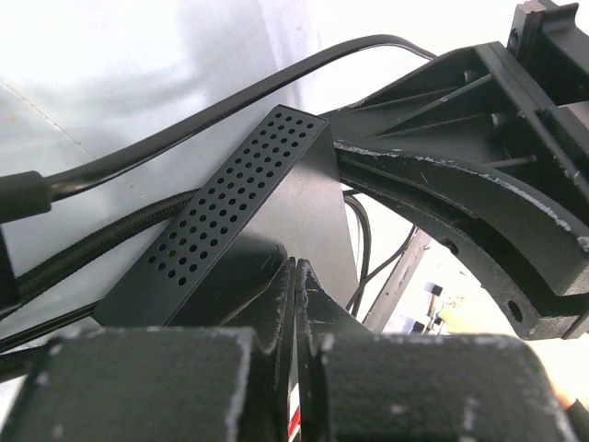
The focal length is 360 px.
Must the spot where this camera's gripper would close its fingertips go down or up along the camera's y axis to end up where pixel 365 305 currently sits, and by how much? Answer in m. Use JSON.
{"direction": "down", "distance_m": 0.077}

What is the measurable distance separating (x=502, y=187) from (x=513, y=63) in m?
0.06

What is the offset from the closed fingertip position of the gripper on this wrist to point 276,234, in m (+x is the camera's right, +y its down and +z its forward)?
(-0.006, -0.014, -0.014)

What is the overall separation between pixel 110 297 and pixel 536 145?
0.14 metres

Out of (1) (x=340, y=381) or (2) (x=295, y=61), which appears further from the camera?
(2) (x=295, y=61)

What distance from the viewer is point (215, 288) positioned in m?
0.12

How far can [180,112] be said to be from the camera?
11.6cm

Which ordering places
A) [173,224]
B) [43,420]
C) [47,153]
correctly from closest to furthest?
1. [43,420]
2. [47,153]
3. [173,224]

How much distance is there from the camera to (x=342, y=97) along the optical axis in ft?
0.66

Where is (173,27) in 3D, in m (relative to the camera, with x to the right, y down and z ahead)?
(-0.036, -0.057, 0.103)

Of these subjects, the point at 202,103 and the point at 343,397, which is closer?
the point at 343,397

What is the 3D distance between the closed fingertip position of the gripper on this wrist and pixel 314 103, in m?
0.08

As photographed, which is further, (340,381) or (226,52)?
(226,52)

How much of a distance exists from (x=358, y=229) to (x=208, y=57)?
21.0 centimetres

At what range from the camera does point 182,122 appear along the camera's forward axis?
112 mm

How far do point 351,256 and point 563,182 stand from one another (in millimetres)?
132

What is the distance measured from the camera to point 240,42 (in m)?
0.13

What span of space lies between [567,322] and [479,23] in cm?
37.9

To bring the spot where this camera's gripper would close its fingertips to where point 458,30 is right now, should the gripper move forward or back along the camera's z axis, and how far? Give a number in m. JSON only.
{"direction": "forward", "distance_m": 0.183}

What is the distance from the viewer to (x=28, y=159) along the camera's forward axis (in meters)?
0.09

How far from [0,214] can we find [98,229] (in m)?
0.05

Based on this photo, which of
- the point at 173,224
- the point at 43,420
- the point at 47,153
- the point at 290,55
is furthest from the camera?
the point at 290,55

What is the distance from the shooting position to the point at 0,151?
8.0cm

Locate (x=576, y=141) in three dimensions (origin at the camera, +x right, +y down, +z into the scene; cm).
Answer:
(7.9, -2.3, 10.0)

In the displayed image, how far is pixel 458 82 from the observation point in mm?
154

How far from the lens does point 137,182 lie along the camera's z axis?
0.11m

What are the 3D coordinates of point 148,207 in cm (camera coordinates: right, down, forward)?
(-4.9, -0.5, 11.8)
